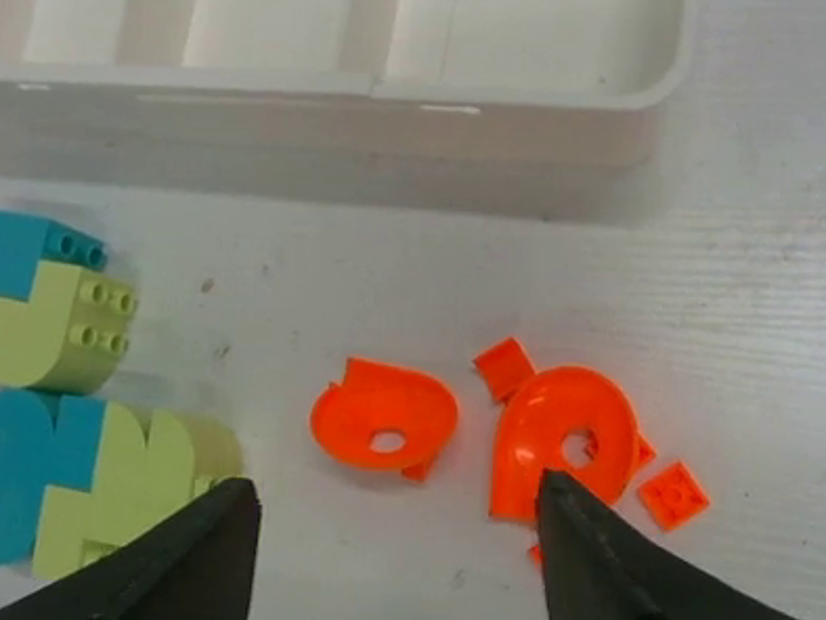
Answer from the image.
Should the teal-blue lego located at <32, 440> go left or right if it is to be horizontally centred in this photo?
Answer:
Right.
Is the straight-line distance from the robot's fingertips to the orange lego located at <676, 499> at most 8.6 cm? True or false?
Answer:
False.
